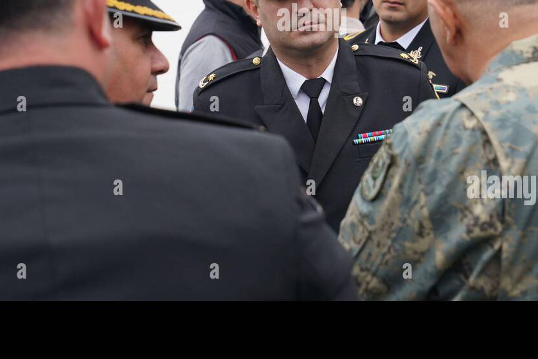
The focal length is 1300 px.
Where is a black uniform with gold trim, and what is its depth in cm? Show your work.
Pixel: (345, 112)
Edge pixels: (195, 109), (434, 97)
Size in pixels = sqrt((434 - 195)**2 + (109 - 97)**2) = 239 px
True size ~ 46.4 cm
Depth = focal length * true size / size in pixels = 1300 * 46.4 / 239 = 252.4 cm
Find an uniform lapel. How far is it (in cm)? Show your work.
Pixel: (337, 114)
Edge pixels: (317, 186), (348, 44)
Size in pixels = sqrt((348 - 317)**2 + (186 - 44)**2) = 145 px
True size ~ 27.6 cm
Depth = focal length * true size / size in pixels = 1300 * 27.6 / 145 = 247.4 cm
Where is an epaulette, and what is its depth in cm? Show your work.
Pixel: (191, 116)
Edge pixels: (119, 105), (261, 128)
Size in pixels = sqrt((261 - 119)**2 + (128 - 105)**2) = 144 px
True size ~ 16.2 cm
Depth = focal length * true size / size in pixels = 1300 * 16.2 / 144 = 146.2 cm
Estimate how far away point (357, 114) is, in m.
2.477
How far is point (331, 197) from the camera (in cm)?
239.2
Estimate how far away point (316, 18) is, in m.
2.551
